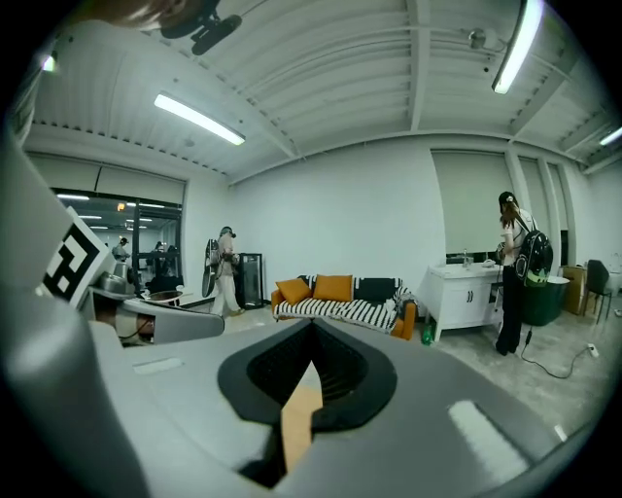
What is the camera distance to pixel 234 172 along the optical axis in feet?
9.525

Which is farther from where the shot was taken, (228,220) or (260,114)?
(228,220)

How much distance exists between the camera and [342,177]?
2075 millimetres

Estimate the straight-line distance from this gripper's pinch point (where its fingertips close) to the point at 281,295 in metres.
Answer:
1.884

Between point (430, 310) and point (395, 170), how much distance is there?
1900mm

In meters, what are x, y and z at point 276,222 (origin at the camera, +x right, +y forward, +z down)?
(-0.650, 2.576, -0.437)

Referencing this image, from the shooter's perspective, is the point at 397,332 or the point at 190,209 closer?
the point at 397,332

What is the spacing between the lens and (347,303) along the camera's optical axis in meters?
1.698

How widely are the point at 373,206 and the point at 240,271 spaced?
2362 millimetres

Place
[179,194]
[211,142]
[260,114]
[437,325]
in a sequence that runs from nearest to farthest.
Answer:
[437,325] < [260,114] < [211,142] < [179,194]

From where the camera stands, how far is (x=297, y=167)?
2.405m

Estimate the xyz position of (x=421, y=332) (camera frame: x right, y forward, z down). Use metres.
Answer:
(1.317, 1.391, 1.039)

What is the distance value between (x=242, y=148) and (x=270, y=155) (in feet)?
1.697

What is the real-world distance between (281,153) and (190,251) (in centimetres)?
250.1

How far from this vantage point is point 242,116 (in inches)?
51.28

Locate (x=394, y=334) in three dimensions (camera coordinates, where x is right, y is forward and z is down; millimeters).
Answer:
(787, 1190, 847)

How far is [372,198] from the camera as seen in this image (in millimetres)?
1900

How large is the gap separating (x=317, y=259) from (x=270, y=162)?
2001 millimetres

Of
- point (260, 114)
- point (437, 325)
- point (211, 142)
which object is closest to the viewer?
point (437, 325)

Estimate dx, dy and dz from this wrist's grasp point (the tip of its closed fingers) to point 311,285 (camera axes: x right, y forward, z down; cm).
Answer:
(-1.1, 208.4, 54.0)

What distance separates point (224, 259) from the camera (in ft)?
6.507

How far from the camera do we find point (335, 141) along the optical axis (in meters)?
1.920

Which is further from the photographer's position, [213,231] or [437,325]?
[213,231]

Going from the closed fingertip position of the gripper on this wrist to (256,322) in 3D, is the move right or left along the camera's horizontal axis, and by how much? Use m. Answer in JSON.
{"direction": "left", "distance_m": 0.828}

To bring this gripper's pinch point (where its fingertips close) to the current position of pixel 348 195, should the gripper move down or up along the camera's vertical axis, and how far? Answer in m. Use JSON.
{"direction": "up", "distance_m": 0.806}

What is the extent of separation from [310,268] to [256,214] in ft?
5.131

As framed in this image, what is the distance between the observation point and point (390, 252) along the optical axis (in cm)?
180.7
